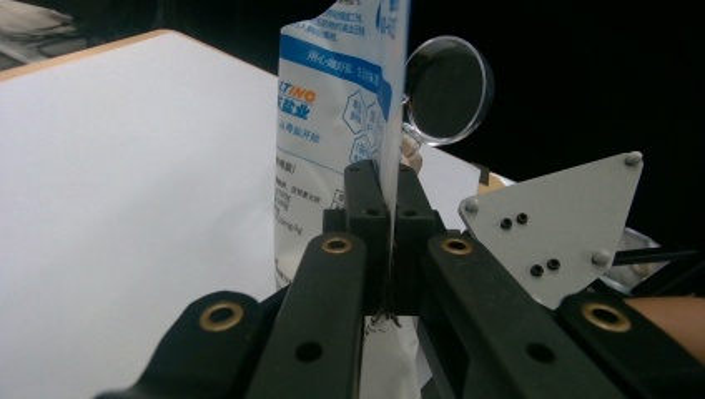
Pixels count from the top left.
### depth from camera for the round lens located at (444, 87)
28.1 centimetres.

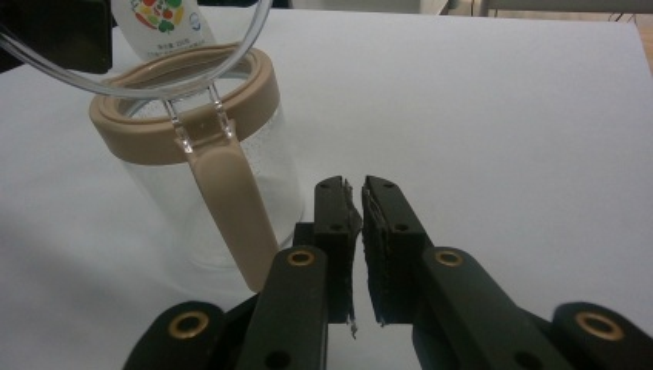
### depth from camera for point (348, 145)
25.1 centimetres.

